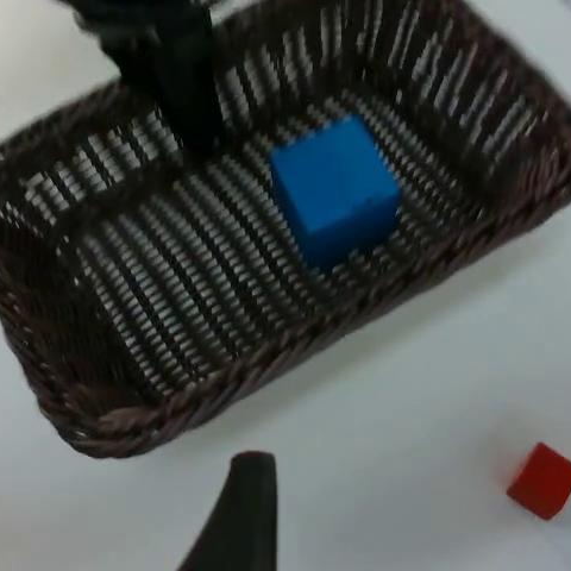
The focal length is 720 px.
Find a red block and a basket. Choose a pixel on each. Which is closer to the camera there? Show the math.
Red block: pixel (543, 487), depth ≈ 43.0 cm
Basket: pixel (151, 290), depth ≈ 51.2 cm
Comparison: 43.0 < 51.2
Closer: red block
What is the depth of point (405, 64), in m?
0.545
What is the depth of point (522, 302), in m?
0.525
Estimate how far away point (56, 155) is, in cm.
47.6
